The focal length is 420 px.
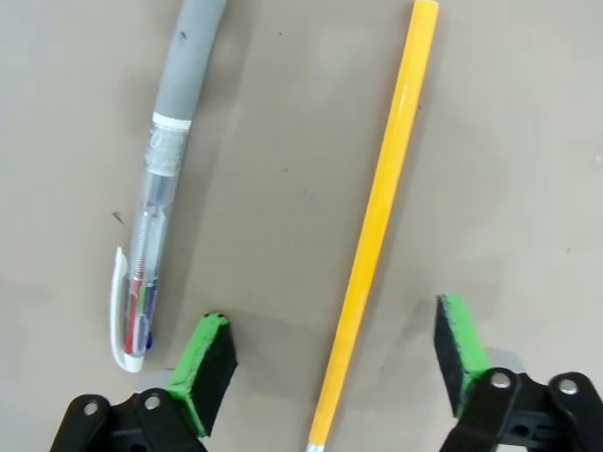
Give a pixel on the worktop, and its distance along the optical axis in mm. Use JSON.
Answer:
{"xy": [561, 142], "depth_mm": 129}

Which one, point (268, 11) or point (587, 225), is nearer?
point (268, 11)

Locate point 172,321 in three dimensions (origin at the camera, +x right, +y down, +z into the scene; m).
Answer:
(-0.045, 0.033, 0.143)

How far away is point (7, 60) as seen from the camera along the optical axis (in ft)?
0.343

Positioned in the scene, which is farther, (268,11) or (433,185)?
(433,185)

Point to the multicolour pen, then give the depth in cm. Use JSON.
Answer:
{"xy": [164, 177], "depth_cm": 11.7}

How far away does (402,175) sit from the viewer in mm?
130

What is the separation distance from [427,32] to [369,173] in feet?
0.152

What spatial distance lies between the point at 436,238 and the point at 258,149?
0.066m

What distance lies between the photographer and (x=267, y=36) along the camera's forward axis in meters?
0.111

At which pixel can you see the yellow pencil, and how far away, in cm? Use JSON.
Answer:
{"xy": [379, 206], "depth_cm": 12.8}

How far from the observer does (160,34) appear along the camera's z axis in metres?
0.108

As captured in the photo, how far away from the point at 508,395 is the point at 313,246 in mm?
75

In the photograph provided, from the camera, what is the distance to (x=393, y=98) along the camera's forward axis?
0.386 feet

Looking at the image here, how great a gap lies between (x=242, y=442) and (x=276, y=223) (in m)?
0.103

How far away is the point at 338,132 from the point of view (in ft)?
0.405

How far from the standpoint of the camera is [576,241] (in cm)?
14.5

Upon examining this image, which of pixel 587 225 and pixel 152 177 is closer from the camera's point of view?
pixel 152 177

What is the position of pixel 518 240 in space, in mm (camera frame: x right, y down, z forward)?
(79, 6, 143)

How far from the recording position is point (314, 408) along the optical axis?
16.3 centimetres
